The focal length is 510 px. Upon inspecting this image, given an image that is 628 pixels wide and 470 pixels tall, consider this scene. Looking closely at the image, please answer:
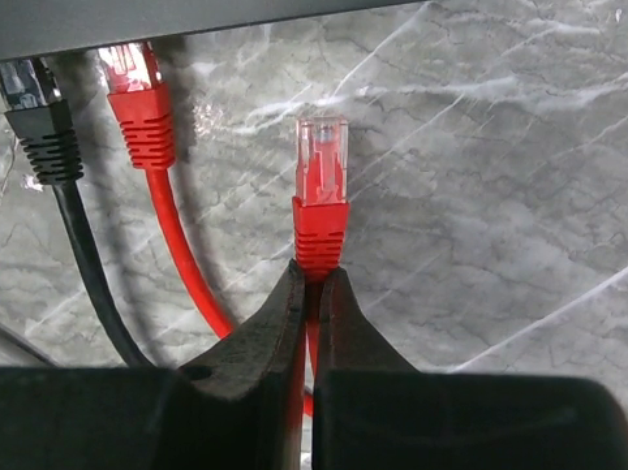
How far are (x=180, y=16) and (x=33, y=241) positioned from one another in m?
0.098

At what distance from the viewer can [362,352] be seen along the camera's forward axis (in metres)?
0.085

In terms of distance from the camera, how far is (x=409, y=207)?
6.17 inches

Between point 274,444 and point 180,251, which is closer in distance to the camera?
point 274,444

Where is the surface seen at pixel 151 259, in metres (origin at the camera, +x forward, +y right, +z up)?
(0.171, -0.053, -0.008)

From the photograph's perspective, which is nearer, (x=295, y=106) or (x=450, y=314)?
(x=295, y=106)

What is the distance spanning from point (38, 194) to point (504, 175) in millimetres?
144

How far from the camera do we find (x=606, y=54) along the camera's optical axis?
0.438 ft

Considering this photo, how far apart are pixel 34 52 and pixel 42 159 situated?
0.105 feet

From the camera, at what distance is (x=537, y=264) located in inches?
6.39

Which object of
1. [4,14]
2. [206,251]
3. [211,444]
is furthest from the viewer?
[206,251]

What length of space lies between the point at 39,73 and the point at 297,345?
0.098 m

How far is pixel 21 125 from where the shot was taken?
0.447ft

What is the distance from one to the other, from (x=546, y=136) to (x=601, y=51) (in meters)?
0.026

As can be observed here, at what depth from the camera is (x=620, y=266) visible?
6.32 inches

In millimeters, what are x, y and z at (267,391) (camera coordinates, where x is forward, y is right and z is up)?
(65, -6, -20)

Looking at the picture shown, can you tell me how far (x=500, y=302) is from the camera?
0.169 meters

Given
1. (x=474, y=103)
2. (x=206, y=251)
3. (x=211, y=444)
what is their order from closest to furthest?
(x=211, y=444) < (x=474, y=103) < (x=206, y=251)

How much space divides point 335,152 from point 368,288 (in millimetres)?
63

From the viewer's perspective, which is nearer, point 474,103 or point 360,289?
point 474,103

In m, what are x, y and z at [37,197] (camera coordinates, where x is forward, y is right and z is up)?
(0.164, -0.087, 0.012)

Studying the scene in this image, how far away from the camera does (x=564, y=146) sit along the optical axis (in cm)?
14.5

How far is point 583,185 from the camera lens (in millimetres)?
150
